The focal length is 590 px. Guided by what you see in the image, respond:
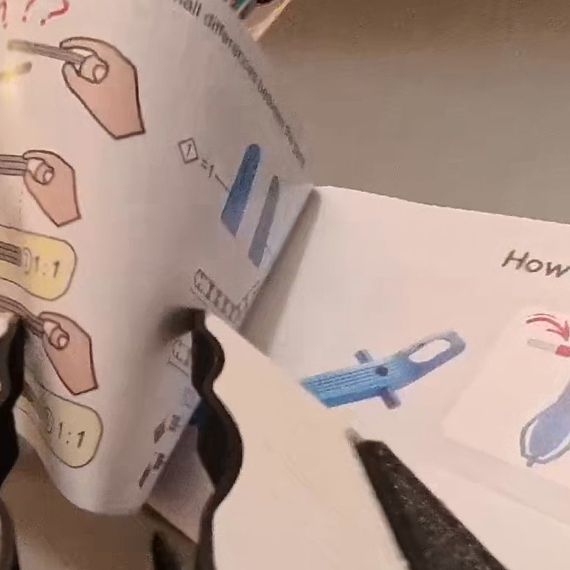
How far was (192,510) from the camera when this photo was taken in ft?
0.58

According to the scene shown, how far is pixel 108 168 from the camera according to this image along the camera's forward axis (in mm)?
138

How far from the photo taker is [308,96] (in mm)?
280

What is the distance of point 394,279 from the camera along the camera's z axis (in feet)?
0.67

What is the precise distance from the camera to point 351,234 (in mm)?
223
